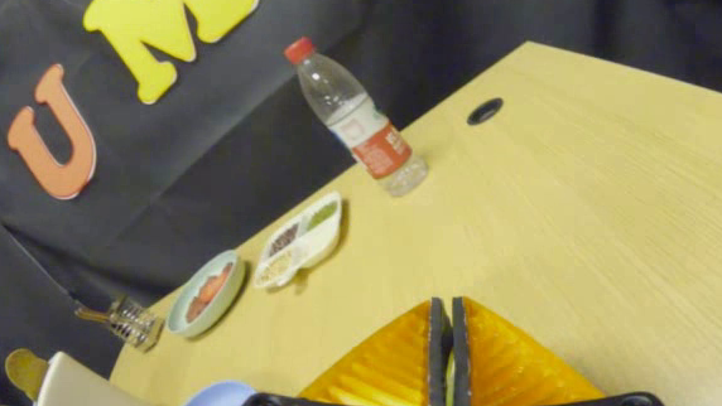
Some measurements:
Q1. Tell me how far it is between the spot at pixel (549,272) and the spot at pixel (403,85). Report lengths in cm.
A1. ~61.3cm

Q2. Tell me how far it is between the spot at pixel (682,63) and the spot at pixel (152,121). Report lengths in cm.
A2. ~117.2cm

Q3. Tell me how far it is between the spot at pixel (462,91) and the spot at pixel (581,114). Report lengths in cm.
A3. ~28.5cm

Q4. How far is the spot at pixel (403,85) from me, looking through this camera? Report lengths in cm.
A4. ~77.7cm

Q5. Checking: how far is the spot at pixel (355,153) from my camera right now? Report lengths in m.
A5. ~0.474m

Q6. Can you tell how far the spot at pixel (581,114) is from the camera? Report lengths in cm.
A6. ~37.1cm

